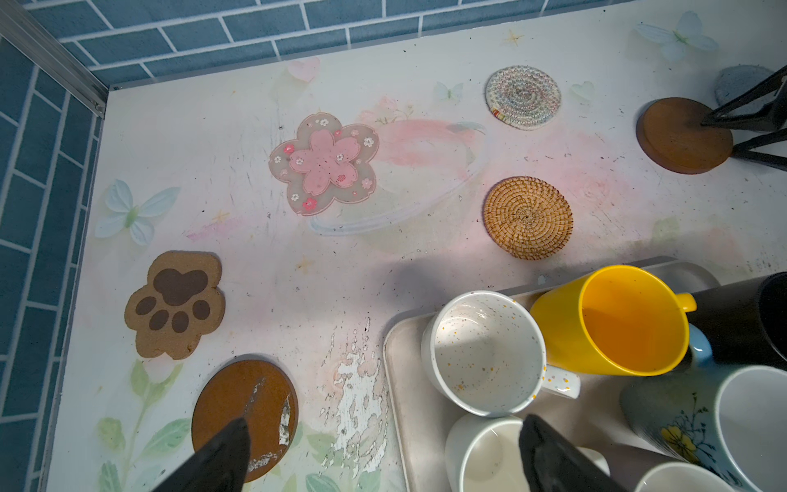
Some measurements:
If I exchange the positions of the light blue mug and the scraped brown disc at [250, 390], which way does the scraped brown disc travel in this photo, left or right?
right
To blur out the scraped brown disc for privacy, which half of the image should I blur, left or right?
left
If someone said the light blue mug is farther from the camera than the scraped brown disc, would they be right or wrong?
wrong
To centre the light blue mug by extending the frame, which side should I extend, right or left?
right
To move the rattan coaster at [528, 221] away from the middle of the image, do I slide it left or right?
right
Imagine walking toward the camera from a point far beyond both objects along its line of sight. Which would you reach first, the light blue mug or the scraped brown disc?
the scraped brown disc
